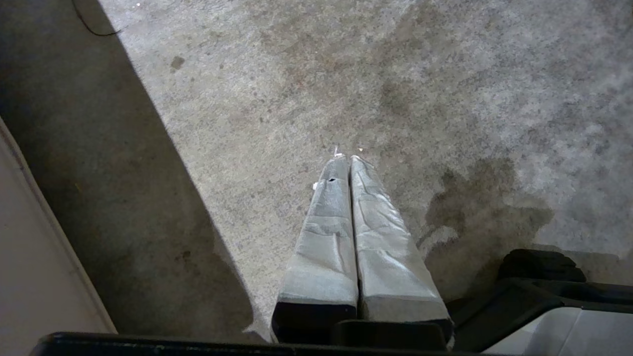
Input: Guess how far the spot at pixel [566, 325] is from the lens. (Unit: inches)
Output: ~12.7 in
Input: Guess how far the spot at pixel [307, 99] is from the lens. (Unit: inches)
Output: ~21.3 in
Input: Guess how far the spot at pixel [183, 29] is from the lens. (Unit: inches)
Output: ~21.2 in
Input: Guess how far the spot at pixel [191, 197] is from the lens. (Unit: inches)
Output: ~21.8 in
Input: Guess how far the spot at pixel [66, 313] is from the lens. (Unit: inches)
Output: ~14.3 in
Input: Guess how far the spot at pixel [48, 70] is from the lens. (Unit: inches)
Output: ~21.5 in
